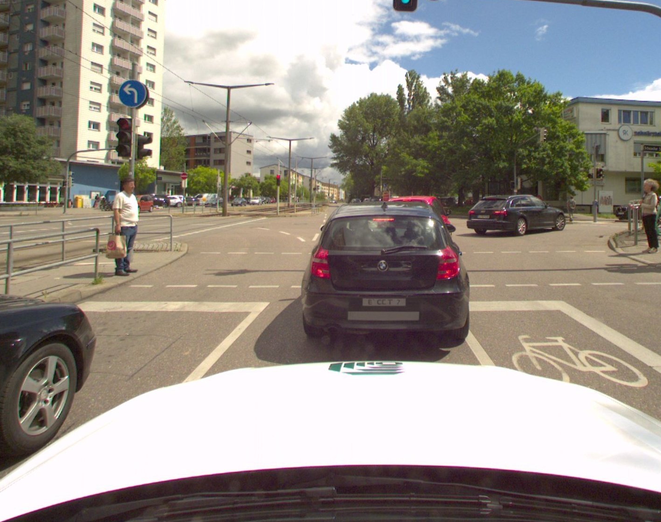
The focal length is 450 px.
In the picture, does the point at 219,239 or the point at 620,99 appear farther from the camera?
the point at 620,99

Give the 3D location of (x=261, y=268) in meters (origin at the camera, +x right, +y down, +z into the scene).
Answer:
(-1.38, 0.12, 9.45)

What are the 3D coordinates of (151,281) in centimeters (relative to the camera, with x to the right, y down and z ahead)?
(-307, 32, 821)

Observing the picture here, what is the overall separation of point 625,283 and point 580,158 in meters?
31.7

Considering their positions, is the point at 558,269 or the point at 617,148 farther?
the point at 617,148

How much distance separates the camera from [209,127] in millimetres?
33261

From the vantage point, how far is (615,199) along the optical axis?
4120 cm

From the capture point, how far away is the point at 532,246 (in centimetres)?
1229

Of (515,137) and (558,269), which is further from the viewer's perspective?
(515,137)

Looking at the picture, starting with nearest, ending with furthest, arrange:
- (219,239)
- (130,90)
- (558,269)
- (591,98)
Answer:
1. (558,269)
2. (130,90)
3. (219,239)
4. (591,98)

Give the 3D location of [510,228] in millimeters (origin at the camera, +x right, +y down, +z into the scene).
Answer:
(6233, -1114, 15291)

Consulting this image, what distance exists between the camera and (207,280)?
8245 millimetres

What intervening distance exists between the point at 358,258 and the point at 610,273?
20.1ft

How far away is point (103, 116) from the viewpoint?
65152 millimetres

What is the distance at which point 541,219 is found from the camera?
649 inches

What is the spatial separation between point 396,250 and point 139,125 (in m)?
75.8

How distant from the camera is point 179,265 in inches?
392

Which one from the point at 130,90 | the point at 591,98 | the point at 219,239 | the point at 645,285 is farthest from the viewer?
the point at 591,98

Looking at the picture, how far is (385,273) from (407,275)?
0.19 metres

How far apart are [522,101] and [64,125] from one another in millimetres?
59382

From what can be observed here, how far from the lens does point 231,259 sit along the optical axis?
35.6ft

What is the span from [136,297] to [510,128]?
125ft

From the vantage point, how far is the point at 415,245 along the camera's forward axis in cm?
422
